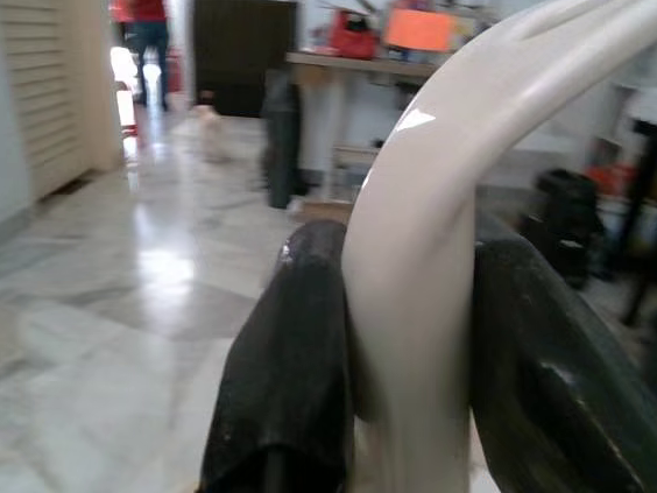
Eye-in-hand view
Out of pixel (453, 401) and pixel (256, 487), the one further from the camera is pixel (256, 487).
From the viewpoint of this photo, pixel (380, 309) is 2.6 inches away.
Out of pixel (136, 462) and pixel (472, 301), closest to the camera is pixel (472, 301).
Of the pair pixel (431, 457) and pixel (82, 438), the one farther out is pixel (82, 438).
